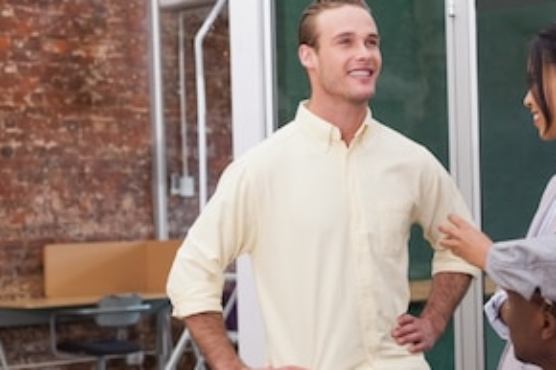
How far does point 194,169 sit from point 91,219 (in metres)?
0.85

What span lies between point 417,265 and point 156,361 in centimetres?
573

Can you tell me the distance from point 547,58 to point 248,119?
2569 millimetres

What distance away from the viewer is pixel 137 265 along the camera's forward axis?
34.6 feet

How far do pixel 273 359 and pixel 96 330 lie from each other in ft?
22.7

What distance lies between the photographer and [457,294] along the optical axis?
3779 mm

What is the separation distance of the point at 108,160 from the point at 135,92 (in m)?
0.52

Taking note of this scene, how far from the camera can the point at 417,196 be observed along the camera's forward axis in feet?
12.1

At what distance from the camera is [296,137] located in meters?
3.62

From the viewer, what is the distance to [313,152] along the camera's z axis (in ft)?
11.8

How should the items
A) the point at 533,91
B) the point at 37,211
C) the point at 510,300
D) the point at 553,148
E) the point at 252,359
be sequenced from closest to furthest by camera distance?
the point at 510,300, the point at 533,91, the point at 553,148, the point at 252,359, the point at 37,211

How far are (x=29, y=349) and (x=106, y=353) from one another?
821mm

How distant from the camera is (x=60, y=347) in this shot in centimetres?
972

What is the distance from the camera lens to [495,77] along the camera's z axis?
4.89 metres

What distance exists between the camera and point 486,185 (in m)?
4.90

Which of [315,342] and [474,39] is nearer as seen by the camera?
[315,342]

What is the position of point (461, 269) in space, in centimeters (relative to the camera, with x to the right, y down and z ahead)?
(44, 21, 378)

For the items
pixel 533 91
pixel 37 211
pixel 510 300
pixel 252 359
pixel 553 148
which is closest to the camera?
pixel 510 300

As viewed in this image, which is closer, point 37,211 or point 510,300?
point 510,300

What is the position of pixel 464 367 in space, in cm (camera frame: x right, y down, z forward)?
(60, 58, 497)

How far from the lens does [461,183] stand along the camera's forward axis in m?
4.95

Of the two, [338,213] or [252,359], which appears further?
[252,359]

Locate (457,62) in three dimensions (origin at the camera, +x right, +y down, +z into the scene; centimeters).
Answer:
(57, -39, 498)
